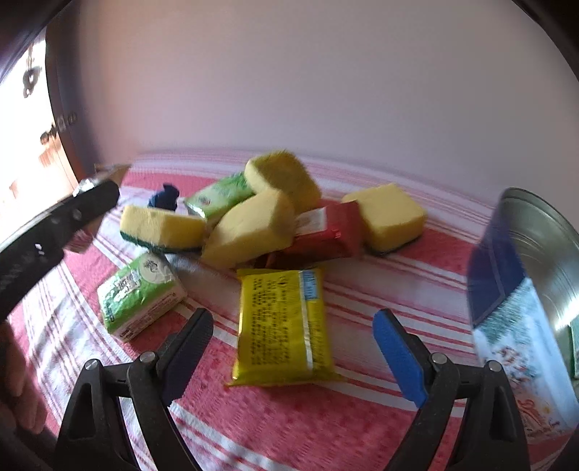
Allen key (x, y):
Allen key not found
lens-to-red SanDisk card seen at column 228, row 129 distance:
not in the image
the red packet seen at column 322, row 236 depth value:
155 millimeters
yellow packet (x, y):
column 282, row 322
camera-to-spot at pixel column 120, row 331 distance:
125 millimeters
